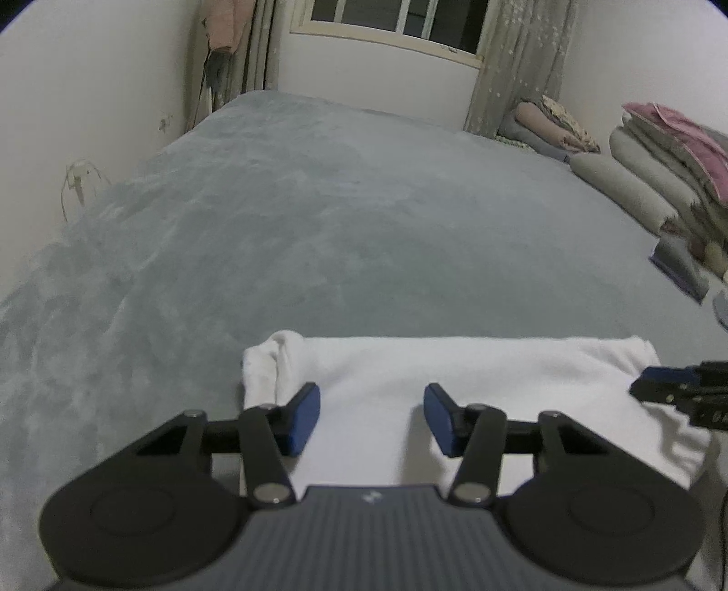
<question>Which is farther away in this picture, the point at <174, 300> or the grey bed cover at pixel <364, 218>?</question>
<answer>The grey bed cover at pixel <364, 218>.</answer>
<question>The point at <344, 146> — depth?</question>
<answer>61.0 centimeters.</answer>
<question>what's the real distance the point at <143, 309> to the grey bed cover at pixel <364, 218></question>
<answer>24.0 centimeters.</answer>
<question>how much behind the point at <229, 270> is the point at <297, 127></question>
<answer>47.1 centimeters.</answer>
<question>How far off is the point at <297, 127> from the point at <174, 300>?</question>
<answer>67.1 centimeters.</answer>
